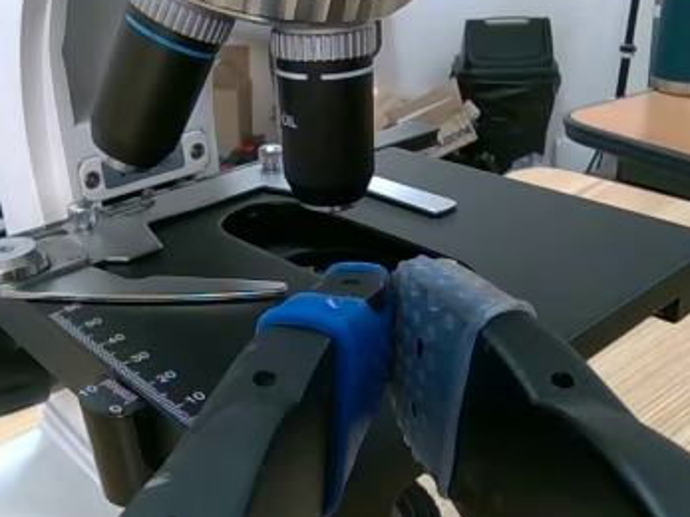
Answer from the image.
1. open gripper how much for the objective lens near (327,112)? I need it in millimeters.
20 mm
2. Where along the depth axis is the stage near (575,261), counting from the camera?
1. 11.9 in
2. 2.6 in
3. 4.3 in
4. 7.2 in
4. 7.2 in
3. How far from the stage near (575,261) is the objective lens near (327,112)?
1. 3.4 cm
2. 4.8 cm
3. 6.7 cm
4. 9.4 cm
3. 6.7 cm
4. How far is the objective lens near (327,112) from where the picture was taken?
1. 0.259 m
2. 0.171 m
2. 0.171 m
